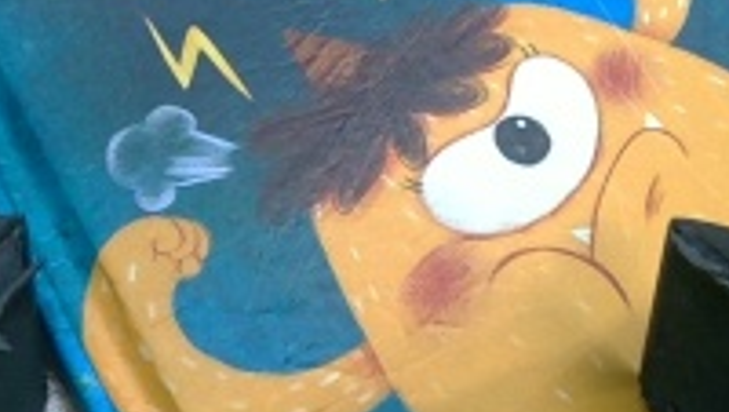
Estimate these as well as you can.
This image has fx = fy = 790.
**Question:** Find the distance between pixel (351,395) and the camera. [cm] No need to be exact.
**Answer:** Approximately 9 centimeters

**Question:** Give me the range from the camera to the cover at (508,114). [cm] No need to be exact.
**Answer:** Approximately 12 centimeters

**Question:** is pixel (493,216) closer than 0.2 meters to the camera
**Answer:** Yes

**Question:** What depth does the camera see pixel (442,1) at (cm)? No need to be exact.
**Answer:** Approximately 13 centimeters

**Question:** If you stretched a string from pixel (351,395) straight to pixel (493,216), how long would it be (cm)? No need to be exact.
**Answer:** Approximately 3 centimeters

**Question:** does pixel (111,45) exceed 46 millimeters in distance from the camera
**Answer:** Yes

